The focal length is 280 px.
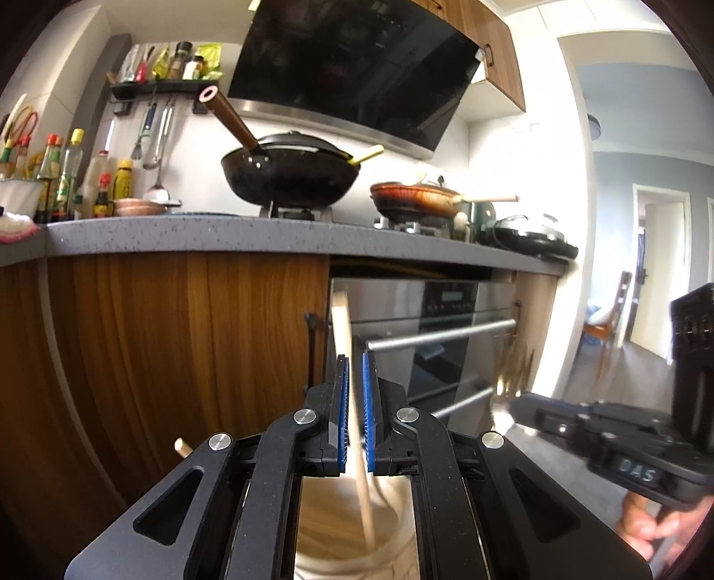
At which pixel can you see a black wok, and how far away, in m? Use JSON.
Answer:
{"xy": [290, 173], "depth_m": 0.521}

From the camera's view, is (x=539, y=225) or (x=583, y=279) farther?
(x=583, y=279)

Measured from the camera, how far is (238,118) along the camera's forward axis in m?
0.357

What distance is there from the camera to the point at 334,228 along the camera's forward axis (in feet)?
1.268

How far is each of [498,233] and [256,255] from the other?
0.820 metres

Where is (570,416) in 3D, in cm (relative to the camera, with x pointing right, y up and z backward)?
(11.9, -6.8, -10.7)

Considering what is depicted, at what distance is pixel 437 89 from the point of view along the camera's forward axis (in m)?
0.858

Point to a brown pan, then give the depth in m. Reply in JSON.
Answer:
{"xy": [415, 200], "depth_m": 0.767}

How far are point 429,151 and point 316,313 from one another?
3.340 feet

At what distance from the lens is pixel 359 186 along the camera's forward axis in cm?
104.4

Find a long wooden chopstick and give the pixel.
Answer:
(344,330)

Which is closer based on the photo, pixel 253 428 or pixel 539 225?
pixel 253 428

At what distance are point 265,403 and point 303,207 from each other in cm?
46.0

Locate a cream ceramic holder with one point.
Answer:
[388,527]

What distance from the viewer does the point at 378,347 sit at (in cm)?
45.6

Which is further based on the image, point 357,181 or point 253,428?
point 357,181

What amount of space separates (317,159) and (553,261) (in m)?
0.884

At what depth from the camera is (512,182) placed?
109.1cm

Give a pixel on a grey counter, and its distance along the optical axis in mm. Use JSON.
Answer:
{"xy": [188, 231], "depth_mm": 288}

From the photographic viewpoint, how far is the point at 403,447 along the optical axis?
6.9 cm

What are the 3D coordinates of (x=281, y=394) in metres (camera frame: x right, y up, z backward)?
(-0.127, -0.168, -0.429)

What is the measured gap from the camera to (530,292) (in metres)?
0.807
